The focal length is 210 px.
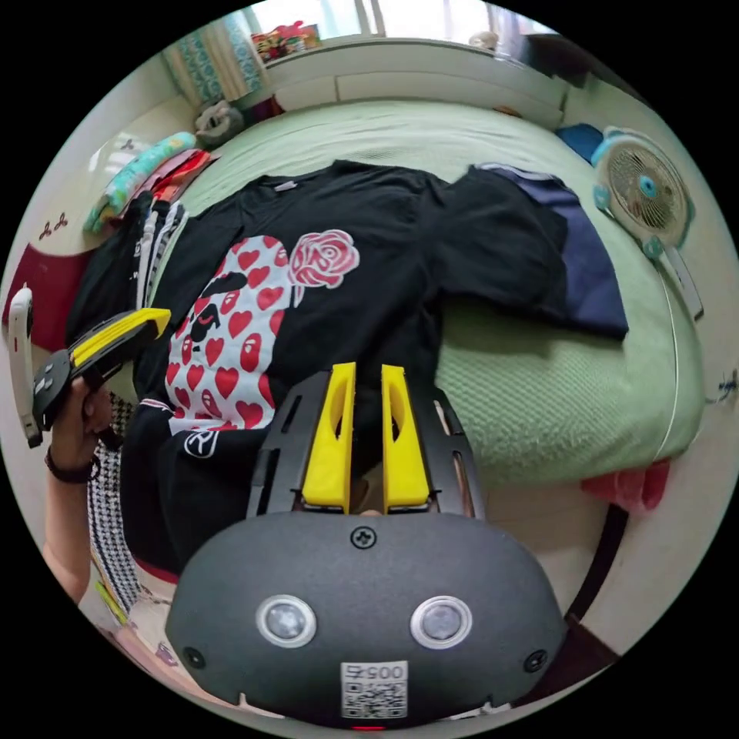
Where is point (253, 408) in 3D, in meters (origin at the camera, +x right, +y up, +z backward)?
(-0.139, -0.040, -0.229)

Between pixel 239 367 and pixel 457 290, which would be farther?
pixel 239 367

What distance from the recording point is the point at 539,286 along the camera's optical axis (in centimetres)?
17.2

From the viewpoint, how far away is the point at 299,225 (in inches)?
11.13

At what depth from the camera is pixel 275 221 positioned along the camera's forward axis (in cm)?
29.4

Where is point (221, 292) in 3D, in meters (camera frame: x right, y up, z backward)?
(-0.236, 0.129, -0.274)

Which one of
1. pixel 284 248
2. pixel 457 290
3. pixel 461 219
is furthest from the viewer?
pixel 284 248

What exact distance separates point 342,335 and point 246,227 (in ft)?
1.026

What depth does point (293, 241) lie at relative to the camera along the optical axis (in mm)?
278

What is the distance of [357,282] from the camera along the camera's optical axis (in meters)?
0.240

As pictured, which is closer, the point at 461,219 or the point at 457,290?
the point at 457,290

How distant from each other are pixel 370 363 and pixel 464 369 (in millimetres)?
93

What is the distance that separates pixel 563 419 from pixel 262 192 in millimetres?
637

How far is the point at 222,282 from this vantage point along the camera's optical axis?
28.1 centimetres

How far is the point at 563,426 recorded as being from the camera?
0.590 feet

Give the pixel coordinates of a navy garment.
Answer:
[593, 269]

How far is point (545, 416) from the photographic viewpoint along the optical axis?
18.3 cm

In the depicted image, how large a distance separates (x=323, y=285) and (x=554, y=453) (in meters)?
0.343
